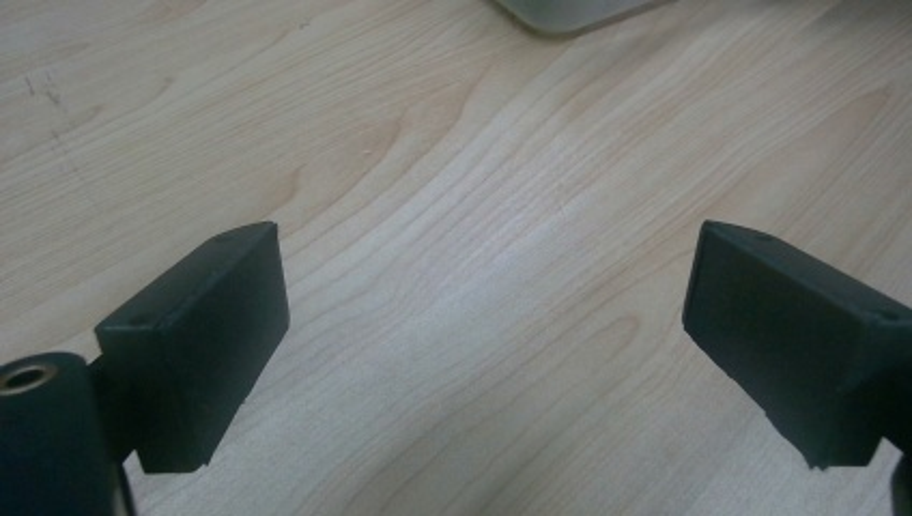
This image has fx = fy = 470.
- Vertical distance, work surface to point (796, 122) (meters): 0.000
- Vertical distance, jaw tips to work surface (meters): 0.051
